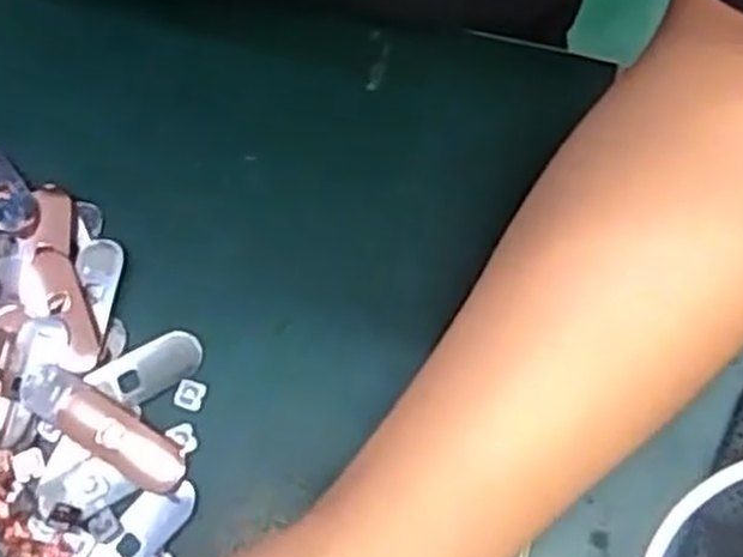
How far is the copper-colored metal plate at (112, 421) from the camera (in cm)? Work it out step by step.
Edge pixels: (27, 373), (182, 481)
Real size ≈ 6.9 cm
Apparent size = sqrt((182 - 27)^2 + (481 - 373)^2) = 189 px
Focal length ≈ 870 px
Distance from the camera = focal length * real size / apparent size = 870 * 6.9 / 189 = 31.8 cm
